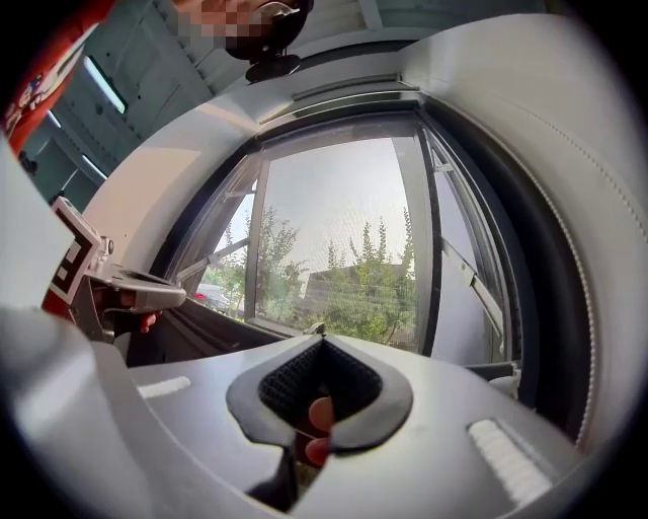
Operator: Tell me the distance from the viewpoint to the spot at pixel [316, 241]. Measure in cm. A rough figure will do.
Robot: 55
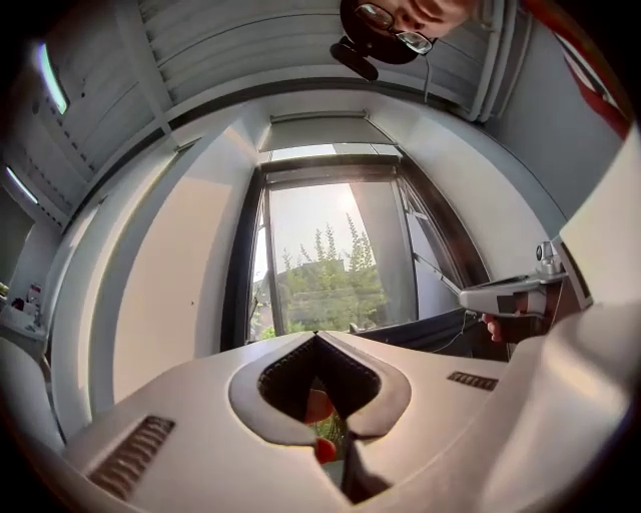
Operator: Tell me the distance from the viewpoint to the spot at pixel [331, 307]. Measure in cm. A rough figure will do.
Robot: 69
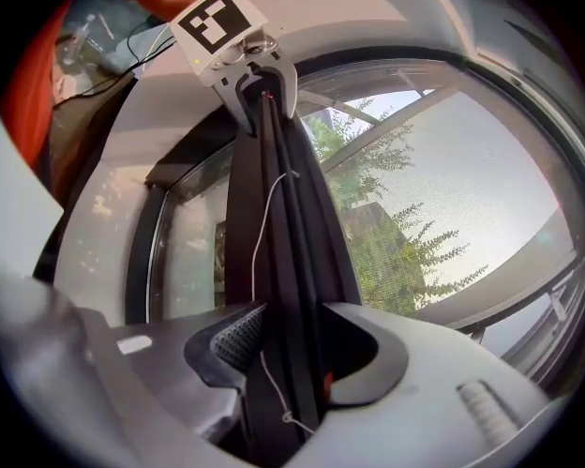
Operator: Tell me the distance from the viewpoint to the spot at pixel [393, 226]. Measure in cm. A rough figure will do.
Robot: 38
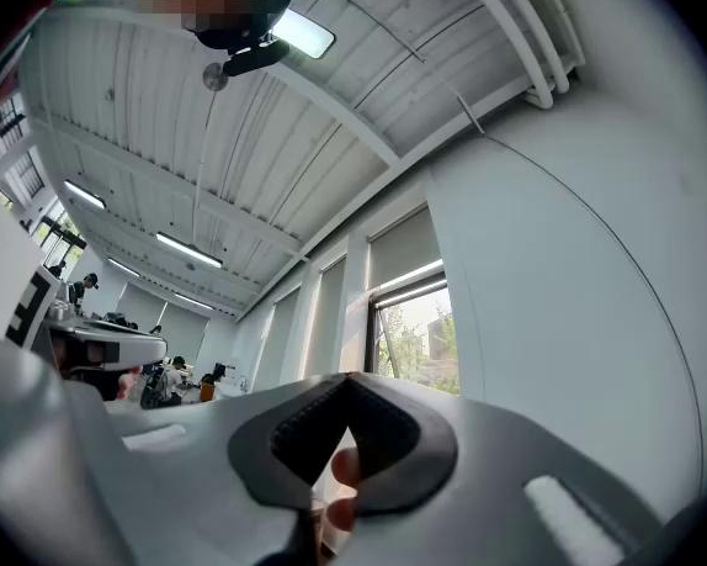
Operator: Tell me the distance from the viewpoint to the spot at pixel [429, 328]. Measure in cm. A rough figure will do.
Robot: 132
